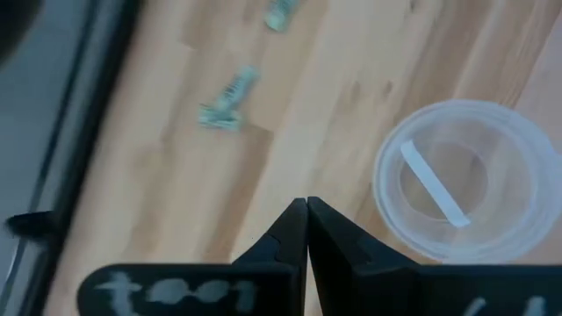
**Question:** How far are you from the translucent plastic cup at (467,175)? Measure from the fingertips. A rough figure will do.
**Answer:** about 18 cm

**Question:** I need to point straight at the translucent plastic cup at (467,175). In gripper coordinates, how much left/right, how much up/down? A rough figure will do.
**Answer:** right 14 cm, then down 3 cm

